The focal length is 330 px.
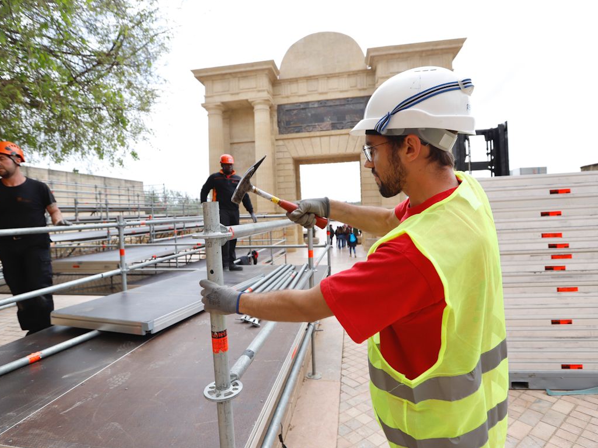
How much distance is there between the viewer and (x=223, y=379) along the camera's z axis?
3.88 ft

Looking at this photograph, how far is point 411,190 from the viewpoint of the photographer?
125cm

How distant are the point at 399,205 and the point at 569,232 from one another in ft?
9.32

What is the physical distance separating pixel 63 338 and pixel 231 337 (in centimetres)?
148

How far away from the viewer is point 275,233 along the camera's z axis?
15.7 metres

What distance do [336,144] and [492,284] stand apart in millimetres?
15268

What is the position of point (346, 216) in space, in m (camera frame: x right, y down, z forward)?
(0.29, -0.05, 1.99)

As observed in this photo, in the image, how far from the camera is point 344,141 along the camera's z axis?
15.6m

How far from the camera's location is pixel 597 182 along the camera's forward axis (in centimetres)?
344

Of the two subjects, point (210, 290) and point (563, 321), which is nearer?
point (210, 290)

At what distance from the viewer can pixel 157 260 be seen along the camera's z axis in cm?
548

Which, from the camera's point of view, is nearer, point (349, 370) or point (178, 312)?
point (178, 312)

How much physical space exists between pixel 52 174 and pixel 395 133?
20518 millimetres

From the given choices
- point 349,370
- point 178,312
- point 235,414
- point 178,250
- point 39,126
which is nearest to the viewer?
point 235,414

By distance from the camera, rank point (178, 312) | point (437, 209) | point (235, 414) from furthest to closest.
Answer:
point (178, 312) > point (235, 414) > point (437, 209)

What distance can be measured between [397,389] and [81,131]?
608 cm

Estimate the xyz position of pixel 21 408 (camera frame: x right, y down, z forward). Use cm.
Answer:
(-159, 105, 185)

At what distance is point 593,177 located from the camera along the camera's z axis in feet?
11.3

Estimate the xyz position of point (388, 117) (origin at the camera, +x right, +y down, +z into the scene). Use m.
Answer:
(0.33, -0.40, 1.21)

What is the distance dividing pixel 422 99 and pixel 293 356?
2.12 metres

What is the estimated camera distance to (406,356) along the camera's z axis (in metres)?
1.11

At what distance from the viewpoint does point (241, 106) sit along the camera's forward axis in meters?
16.7

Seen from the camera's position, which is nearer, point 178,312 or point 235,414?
point 235,414
